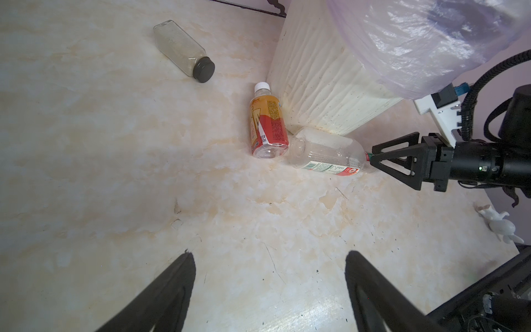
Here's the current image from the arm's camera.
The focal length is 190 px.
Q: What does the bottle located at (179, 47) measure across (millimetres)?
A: ~52 millimetres
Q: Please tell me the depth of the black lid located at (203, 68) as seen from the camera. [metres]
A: ~0.326 metres
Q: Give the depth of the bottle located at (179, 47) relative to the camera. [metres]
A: ~0.320 metres
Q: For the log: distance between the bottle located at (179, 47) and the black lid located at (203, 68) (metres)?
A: ~0.050 metres
